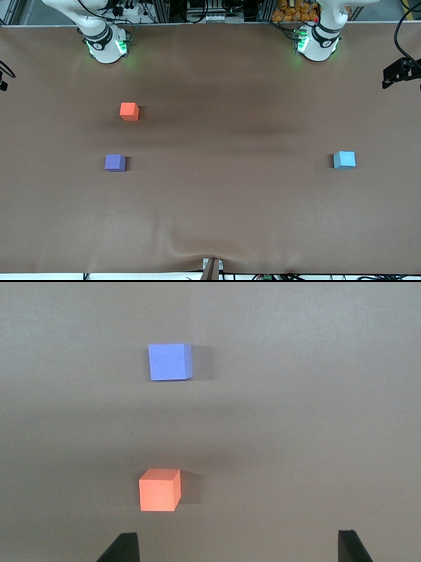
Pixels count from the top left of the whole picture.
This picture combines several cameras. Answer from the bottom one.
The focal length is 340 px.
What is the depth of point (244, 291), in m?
0.605
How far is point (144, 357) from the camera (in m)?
0.628
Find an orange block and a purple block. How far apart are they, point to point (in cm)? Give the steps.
Orange block: pixel (160, 490), depth ≈ 61.3 cm
Purple block: pixel (171, 362), depth ≈ 57.1 cm
Gap in the image plane ≈ 22.7 cm
Depth gap = 61.3 - 57.1 = 4.2 cm
Straight-line distance = √(gap in the image plane² + depth gap²) = √(22.7² + 4.2²) = 23.1 cm
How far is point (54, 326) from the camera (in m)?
0.618
